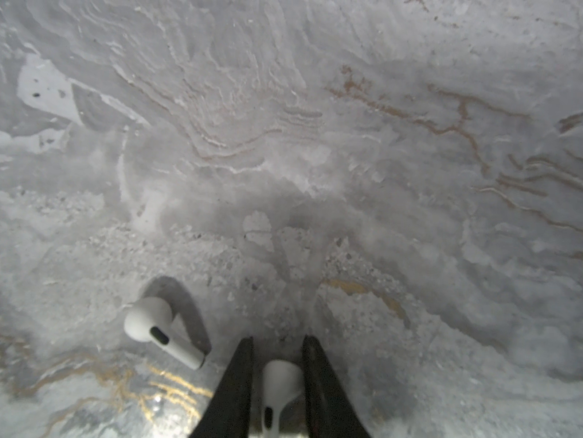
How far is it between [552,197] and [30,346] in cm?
22.6

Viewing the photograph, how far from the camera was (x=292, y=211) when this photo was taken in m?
0.10

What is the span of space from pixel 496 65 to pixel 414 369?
130 mm

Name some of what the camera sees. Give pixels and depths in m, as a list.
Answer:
- white earbud [280, 382]: 0.092 m

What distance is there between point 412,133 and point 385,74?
1.10 inches

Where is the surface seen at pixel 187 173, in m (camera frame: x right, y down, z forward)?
(-0.045, -0.018, 0.102)

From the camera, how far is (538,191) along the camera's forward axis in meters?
0.11

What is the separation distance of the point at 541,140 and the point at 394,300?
0.09m

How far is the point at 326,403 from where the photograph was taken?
6.6 centimetres

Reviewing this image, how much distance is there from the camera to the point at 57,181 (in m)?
0.10

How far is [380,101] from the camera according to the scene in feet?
0.36

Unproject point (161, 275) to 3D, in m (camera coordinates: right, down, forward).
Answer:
(-0.054, 0.022, 0.099)

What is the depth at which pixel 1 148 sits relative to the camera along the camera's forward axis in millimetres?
98

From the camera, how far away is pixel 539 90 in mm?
113

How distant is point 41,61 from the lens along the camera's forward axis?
10.1 cm
